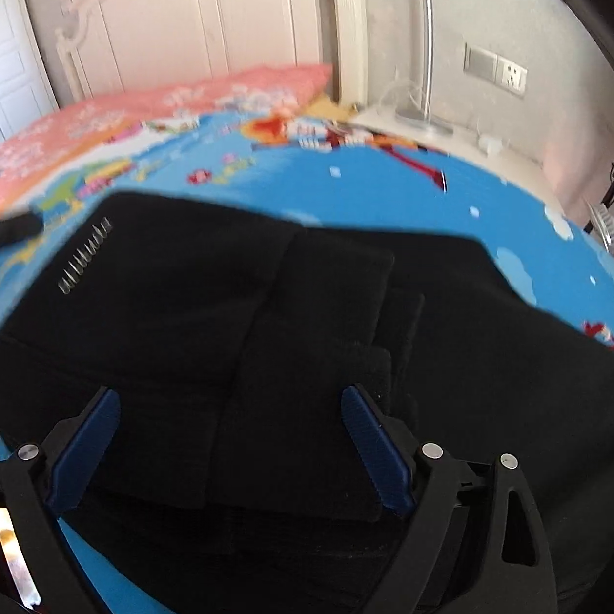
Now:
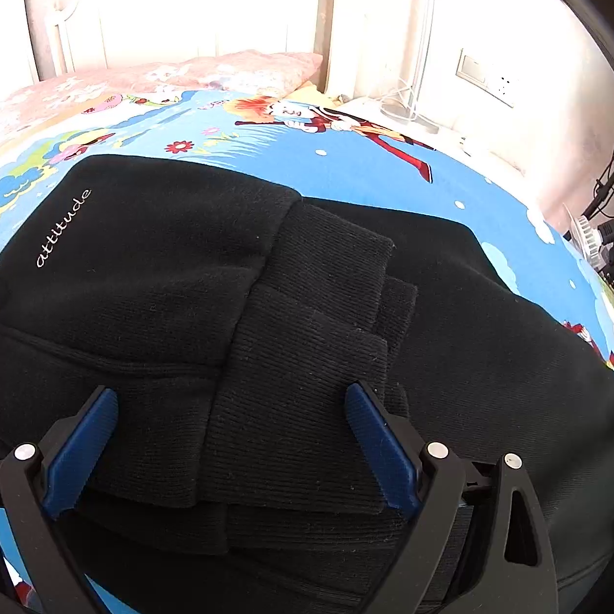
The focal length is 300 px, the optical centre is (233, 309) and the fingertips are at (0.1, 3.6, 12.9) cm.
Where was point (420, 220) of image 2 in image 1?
[427, 238]
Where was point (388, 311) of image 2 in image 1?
[392, 322]
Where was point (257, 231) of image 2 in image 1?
[261, 262]
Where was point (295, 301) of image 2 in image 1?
[296, 322]
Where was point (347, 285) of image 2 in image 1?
[347, 304]
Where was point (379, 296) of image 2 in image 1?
[379, 311]
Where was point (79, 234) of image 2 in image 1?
[103, 267]
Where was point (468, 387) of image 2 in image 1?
[477, 399]
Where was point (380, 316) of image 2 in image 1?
[383, 328]
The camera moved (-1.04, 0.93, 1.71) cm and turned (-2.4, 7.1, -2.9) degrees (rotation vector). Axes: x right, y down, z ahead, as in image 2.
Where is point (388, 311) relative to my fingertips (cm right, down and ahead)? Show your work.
In image 1: (392, 322)
Lens distortion: significant, but it mostly cancels in the depth
Corrected for the turn = (392, 322) rotated by (2.4, -7.1, 2.9) degrees = (346, 316)
Shift in x = 346 - 388 = -42 px
Pixels from centre = 346 - 233 = 113 px
Depth = (focal length * move right - pixels from centre * move ahead) / shift = (300 * (-1.04) - 113 * 1.71) / (-42) = (-312 - 193.23) / (-42) = -505.23 / (-42) = 12.0 cm
Right of the camera ≈ 6.9 cm
Down from the camera ≈ 0.1 cm
Offset = (right, down, depth) - fingertips = (6.9, 0.1, 12.0) - (0.1, 3.6, 12.9) = (6.8, -3.5, -0.9) cm
Is that point where the fingertips would close? no
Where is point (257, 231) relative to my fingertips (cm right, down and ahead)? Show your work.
In image 1: (261, 262)
Lens distortion: too large to triangulate
Depth by eye ≈ 13.1 cm
Right of the camera = (x - centre x) * depth / focal length = (257 - 233) * 13.1 / 300 = 1.0 cm
Down from the camera = (y - centre y) * depth / focal length = (231 - 309) * 13.1 / 300 = -3.4 cm
Offset = (right, down, depth) - fingertips = (1.0, -3.4, 13.1) - (0.1, 3.6, 12.9) = (0.9, -7.0, 0.2) cm
Is that point where the fingertips would close? no
